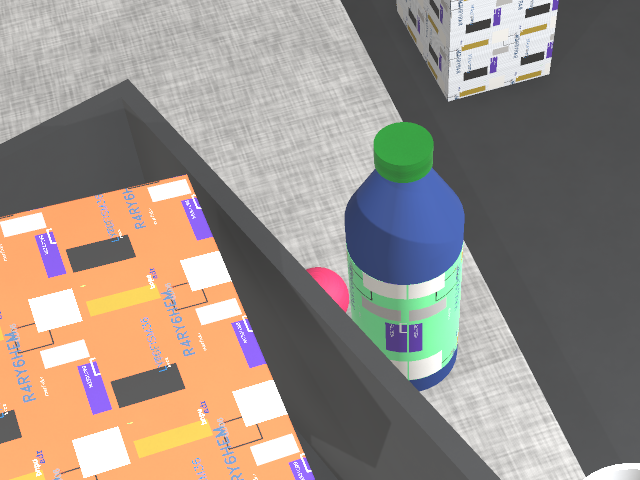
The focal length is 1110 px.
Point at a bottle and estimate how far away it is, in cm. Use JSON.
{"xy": [407, 256], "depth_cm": 57.6}
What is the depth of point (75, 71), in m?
0.88
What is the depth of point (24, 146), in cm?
59.4
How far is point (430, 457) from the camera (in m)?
0.48
